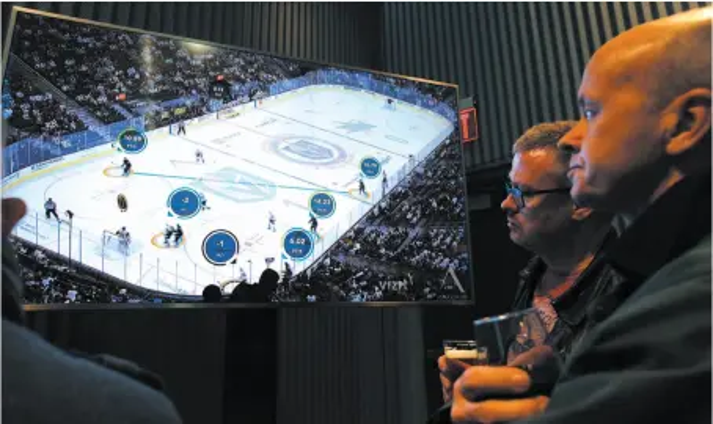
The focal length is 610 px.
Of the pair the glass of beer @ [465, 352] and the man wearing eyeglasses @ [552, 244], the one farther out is the man wearing eyeglasses.
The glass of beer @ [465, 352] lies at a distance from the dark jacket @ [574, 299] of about 8.5 inches.
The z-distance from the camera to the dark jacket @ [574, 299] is 37.1 inches.
